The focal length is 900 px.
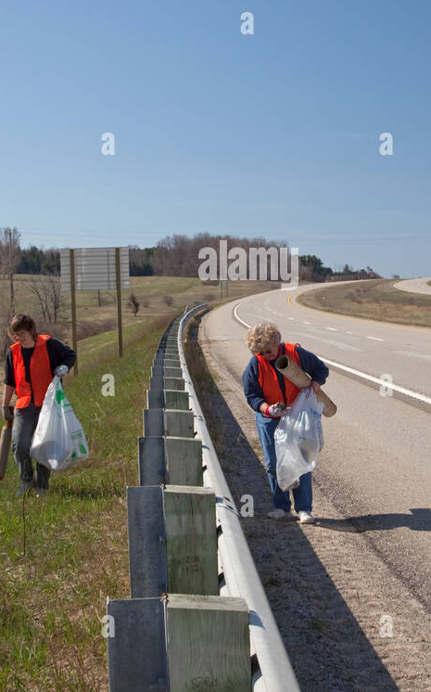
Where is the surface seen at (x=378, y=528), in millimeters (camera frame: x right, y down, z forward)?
(1244, 1387, 6904)

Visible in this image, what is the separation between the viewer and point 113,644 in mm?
2558

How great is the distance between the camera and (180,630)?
105 inches

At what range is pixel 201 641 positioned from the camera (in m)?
2.68

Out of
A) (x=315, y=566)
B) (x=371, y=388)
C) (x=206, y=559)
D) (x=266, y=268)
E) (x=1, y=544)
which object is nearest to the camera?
(x=206, y=559)

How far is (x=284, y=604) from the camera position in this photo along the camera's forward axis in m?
5.28

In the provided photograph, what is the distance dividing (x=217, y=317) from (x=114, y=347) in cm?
1767

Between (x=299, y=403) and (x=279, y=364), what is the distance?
0.35 meters

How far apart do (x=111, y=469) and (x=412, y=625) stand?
16.2ft

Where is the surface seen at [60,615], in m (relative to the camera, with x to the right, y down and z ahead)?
(-0.89, 1.54, 5.29)

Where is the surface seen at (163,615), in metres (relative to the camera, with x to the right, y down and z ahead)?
(-0.15, 0.77, 2.64)

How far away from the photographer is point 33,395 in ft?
28.4

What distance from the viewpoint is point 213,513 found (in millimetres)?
4210

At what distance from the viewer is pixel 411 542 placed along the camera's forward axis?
647cm

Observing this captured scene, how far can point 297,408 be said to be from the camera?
7132mm

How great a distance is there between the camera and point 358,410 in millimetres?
13349

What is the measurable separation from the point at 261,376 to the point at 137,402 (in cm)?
675

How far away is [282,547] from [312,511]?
3.61 feet

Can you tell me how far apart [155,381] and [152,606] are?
6666 mm

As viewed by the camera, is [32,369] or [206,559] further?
[32,369]

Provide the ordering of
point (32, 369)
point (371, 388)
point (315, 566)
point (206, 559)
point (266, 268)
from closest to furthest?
point (206, 559) < point (315, 566) < point (32, 369) < point (371, 388) < point (266, 268)

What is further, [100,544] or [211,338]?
[211,338]

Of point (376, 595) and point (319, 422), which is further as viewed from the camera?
point (319, 422)
